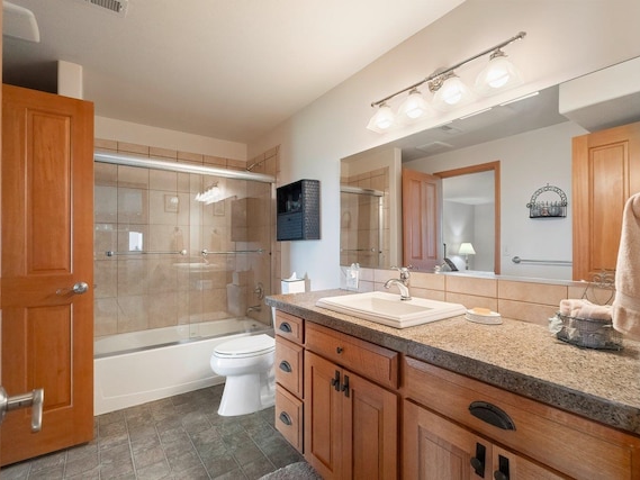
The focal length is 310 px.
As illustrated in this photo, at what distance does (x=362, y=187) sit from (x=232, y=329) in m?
2.10

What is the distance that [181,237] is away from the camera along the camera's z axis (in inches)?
129

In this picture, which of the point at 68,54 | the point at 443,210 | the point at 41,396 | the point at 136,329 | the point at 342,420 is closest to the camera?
the point at 41,396

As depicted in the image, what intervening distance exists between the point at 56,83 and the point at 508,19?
115 inches

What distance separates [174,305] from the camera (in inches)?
127

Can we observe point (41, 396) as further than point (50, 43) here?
No

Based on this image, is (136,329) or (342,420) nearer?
(342,420)

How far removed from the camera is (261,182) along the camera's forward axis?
326 cm

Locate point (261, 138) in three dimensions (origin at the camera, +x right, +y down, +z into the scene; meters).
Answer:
(-0.65, -1.13, 3.48)

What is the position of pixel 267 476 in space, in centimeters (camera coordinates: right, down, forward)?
(-27, 122, 160)

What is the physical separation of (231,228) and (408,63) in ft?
8.02

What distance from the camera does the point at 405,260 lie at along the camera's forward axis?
1813 mm

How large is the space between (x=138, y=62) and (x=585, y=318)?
2.71 meters

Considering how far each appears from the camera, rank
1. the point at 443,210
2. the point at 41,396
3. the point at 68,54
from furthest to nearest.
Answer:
1. the point at 68,54
2. the point at 443,210
3. the point at 41,396

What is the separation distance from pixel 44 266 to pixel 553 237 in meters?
2.59

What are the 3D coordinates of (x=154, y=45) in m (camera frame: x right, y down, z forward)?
(-1.00, -1.18, 1.89)

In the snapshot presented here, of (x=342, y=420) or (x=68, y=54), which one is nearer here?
(x=342, y=420)

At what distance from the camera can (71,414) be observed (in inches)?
73.6

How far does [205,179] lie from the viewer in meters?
3.21

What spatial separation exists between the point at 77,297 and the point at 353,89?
2211mm

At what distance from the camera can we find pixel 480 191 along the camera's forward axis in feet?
4.88

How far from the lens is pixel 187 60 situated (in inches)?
80.2

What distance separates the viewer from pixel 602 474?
2.12 ft
